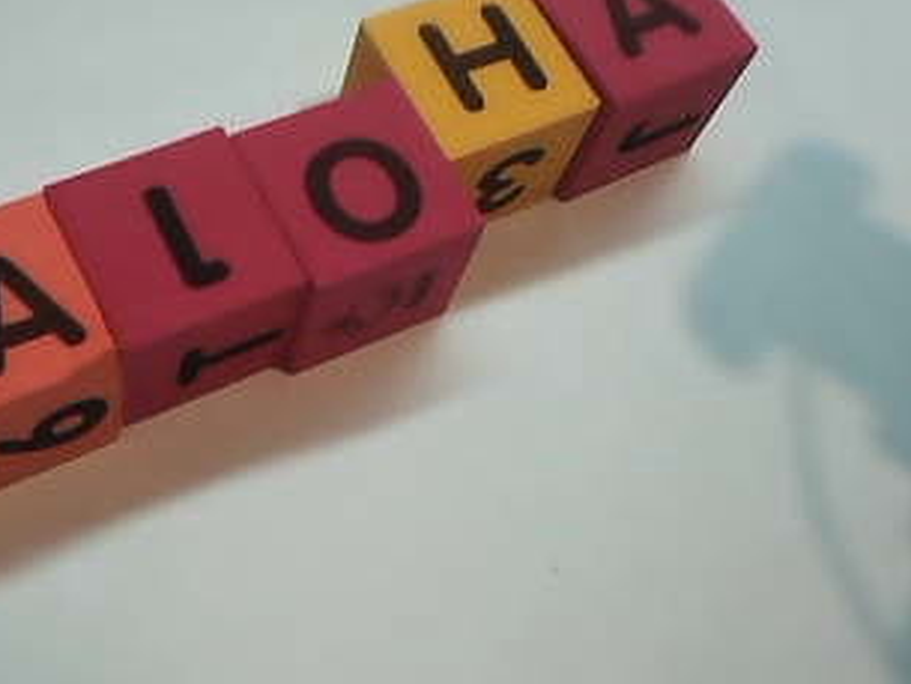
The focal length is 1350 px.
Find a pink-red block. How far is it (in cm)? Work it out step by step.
Location: (356, 180)
Opposite edges: (321, 104), (395, 328)
Size in pixels = sqrt((395 - 321)**2 + (328 - 104)**2) = 236 px
Actual size ~ 6.6 cm
Depth = focal length * actual size / size in pixels = 1350 * 6.6 / 236 = 37.8 cm
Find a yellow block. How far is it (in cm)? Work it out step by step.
Location: (476, 58)
Opposite edges: (400, 6), (571, 156)
Size in pixels = sqrt((571 - 400)**2 + (156 - 6)**2) = 227 px
Actual size ~ 6.5 cm
Depth = focal length * actual size / size in pixels = 1350 * 6.5 / 227 = 38.7 cm
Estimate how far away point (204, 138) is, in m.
0.354
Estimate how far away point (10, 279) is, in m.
0.329
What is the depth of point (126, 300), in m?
0.330
